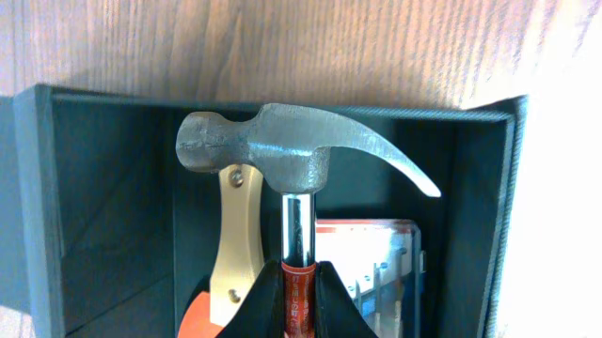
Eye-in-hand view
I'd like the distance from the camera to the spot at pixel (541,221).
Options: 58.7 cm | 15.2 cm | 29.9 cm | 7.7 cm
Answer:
15.2 cm
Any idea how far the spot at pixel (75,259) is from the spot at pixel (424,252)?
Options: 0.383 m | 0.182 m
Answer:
0.182 m
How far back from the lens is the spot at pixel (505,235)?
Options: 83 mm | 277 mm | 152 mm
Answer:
83 mm
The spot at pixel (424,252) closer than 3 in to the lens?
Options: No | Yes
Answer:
No
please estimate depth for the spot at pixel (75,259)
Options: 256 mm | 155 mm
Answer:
155 mm
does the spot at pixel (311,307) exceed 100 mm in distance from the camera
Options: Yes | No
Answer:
No
